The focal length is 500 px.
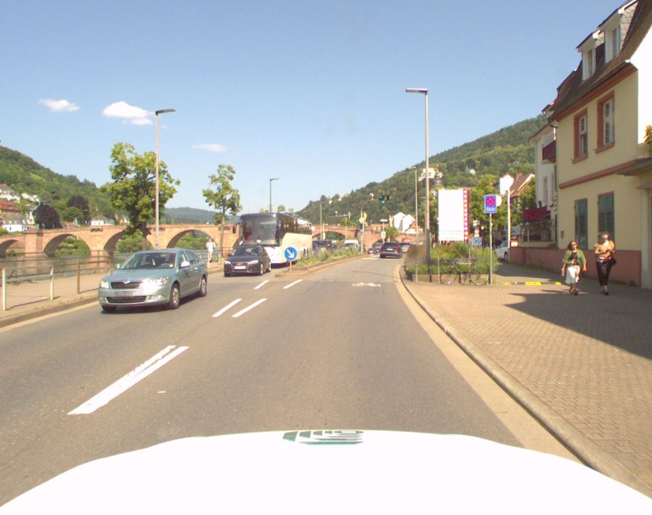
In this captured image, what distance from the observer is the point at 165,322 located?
9.73 metres

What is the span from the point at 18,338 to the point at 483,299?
1010 centimetres

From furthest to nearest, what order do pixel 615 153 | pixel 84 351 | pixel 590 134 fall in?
pixel 590 134, pixel 615 153, pixel 84 351

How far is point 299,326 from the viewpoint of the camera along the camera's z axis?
8932 mm

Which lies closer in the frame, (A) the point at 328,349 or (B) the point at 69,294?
(A) the point at 328,349

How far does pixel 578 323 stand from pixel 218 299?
344 inches

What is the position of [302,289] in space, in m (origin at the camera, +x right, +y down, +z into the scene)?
(-0.77, 0.99, 15.77)

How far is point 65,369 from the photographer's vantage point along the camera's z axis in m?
6.23

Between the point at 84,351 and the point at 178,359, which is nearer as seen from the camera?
the point at 178,359

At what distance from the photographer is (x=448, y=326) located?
854 cm

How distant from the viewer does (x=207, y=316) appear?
33.7ft

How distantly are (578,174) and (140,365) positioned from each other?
19898mm

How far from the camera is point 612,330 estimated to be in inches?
325

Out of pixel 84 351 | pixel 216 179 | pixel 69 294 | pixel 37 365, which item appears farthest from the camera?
pixel 216 179

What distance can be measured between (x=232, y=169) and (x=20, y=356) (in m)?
30.8

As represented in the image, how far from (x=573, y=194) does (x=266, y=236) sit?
18186 millimetres

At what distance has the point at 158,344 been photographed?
7.54 meters

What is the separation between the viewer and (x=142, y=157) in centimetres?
2356

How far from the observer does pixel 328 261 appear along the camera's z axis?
30307 mm

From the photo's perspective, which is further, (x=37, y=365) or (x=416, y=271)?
(x=416, y=271)

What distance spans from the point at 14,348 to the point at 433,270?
1386 cm

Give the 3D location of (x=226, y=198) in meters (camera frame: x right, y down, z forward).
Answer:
(-7.50, -4.37, 36.79)

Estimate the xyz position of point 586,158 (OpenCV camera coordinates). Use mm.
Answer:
(10324, -3901, 19828)
